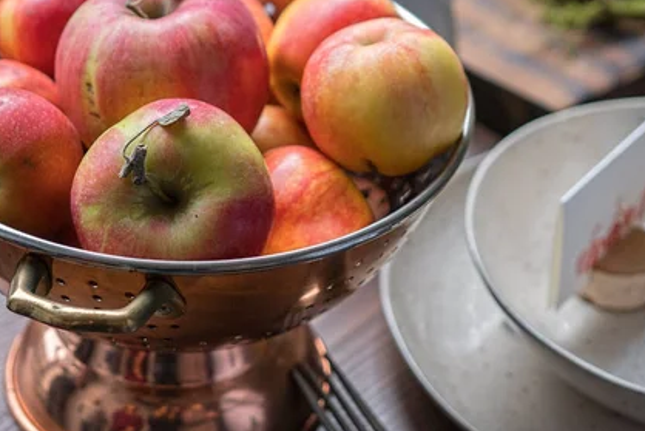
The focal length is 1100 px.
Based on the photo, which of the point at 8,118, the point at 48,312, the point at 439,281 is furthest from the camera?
the point at 439,281

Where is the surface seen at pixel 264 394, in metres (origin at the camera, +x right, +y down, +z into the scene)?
(-0.02, 0.08, 0.46)

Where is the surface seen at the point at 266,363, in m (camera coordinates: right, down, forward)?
(-0.02, 0.06, 0.46)

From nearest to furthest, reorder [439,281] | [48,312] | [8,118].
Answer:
1. [48,312]
2. [8,118]
3. [439,281]

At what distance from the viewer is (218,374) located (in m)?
0.45

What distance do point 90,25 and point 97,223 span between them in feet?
0.30

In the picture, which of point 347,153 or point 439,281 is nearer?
point 347,153

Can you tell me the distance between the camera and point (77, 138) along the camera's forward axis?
1.37 ft

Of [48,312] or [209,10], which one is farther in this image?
[209,10]

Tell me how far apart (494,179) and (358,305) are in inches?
4.1

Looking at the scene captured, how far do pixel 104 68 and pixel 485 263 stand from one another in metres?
0.21

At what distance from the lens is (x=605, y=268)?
0.55 meters

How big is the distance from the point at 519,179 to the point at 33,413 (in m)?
0.29

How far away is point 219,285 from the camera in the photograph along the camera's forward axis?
0.36 m

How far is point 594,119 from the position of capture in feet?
2.06

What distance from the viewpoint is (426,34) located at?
429 mm

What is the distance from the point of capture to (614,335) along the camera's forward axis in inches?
21.2

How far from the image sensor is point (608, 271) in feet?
1.79

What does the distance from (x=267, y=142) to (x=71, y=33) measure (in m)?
0.09

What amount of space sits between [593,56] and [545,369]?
312 mm

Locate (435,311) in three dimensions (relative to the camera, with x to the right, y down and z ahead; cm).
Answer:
(6, 5, 54)

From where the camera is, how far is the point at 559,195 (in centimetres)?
61
